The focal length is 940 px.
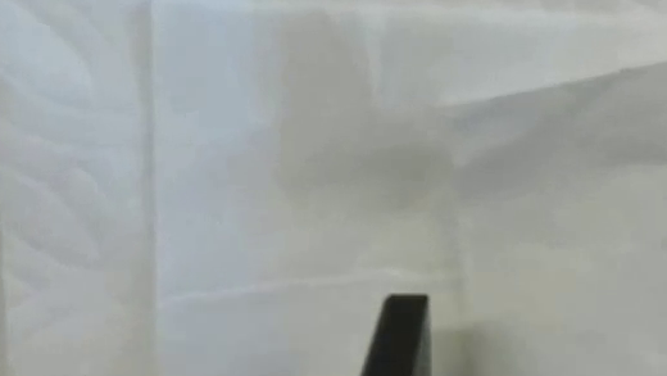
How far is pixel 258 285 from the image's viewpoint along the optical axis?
0.181 metres

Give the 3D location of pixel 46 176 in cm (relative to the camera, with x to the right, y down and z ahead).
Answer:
(-5.0, -0.2, 18.1)

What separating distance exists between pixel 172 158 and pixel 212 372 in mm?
42

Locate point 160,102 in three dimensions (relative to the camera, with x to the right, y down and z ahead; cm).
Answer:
(-3.0, -1.5, 17.8)

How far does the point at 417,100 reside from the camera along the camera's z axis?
173 mm

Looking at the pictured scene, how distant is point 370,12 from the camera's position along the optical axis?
0.172 meters

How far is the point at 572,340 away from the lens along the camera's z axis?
0.176 meters

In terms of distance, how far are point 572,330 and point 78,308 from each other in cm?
9.4

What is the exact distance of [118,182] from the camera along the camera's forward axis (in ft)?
0.598

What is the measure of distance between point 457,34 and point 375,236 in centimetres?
4.1

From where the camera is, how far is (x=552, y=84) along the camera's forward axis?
0.171 m

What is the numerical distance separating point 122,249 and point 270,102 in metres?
0.040

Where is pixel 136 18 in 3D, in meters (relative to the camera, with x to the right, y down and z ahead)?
(-0.034, -0.030, 0.176)

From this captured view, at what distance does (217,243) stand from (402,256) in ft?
0.112

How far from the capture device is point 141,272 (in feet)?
0.607

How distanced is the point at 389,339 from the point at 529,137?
0.177ft

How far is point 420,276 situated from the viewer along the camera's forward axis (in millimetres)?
178

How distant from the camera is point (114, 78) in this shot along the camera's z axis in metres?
0.178
